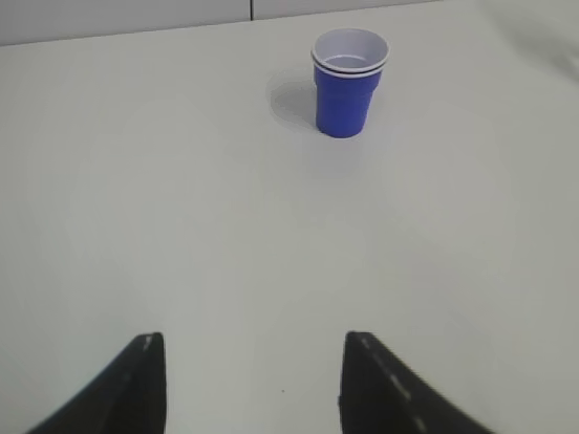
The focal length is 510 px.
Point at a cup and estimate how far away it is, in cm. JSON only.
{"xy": [349, 57], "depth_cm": 48.3}
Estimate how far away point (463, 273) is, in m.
0.388
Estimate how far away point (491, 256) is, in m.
0.397
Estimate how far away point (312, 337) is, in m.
0.356
